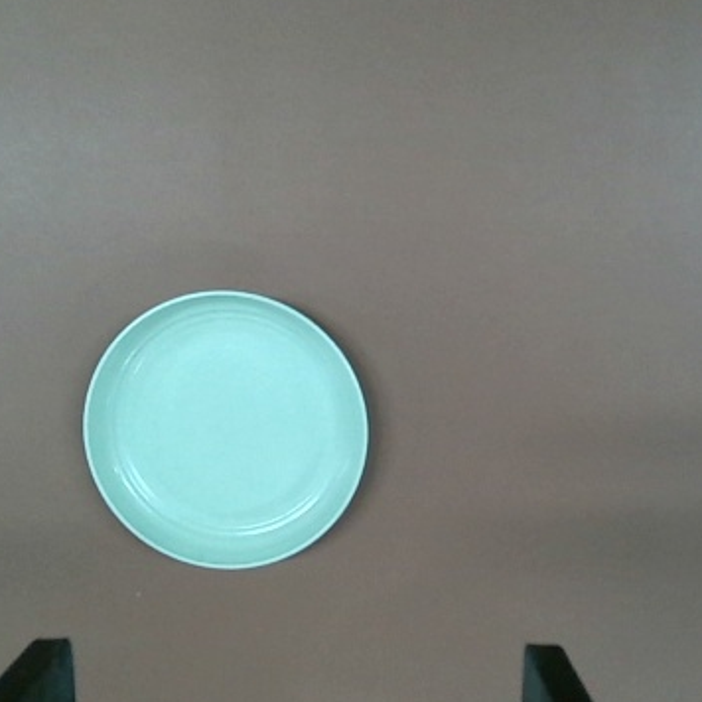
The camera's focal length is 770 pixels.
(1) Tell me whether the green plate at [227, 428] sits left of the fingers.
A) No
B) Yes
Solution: B
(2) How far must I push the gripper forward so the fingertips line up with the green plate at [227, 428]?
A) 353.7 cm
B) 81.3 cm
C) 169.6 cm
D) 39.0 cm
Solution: D
